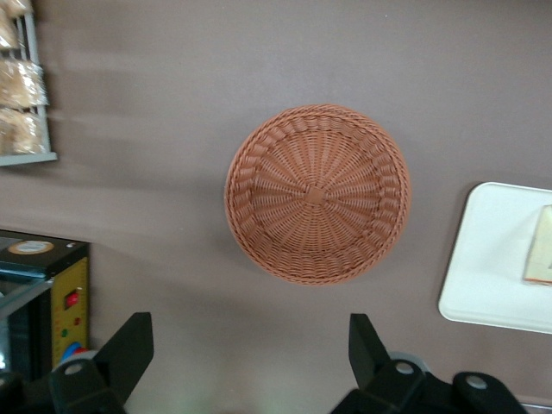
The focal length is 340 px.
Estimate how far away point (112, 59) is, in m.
0.542
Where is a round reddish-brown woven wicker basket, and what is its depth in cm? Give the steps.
Location: (316, 196)
Endpoints: (225, 194), (410, 194)
Span in pixels = 410 − 225 = 185 px
Physical span ≈ 29.1 cm
Depth = focal length × physical span ÷ span in pixels = 340 × 29.1 ÷ 185 = 53.5 cm
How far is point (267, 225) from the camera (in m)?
0.586
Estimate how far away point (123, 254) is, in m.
0.621
